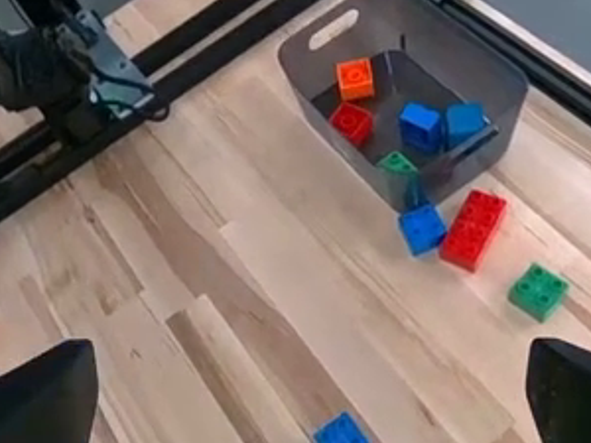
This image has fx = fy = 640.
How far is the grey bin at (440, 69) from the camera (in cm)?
60.8
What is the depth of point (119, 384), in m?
0.56
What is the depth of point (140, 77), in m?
0.70
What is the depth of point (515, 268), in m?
0.52
